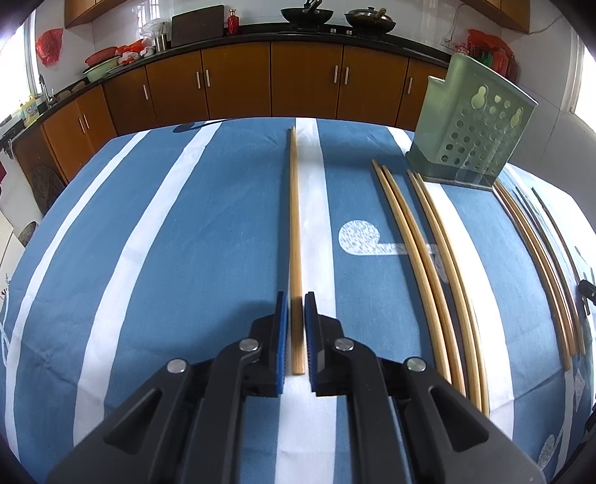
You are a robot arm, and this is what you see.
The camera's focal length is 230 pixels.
Next, the distance between the wooden chopstick located at <293, 231> and point <417, 354>. Roughly is fine.
About 0.11 m.
So how far is point <170, 209> from the green perforated utensil holder located at <469, 135>? Roughly is fine.
About 0.29 m.
Can you tell how far the wooden chopstick located at <293, 231> is from the camera? Roughly is fine.
About 0.16 m.
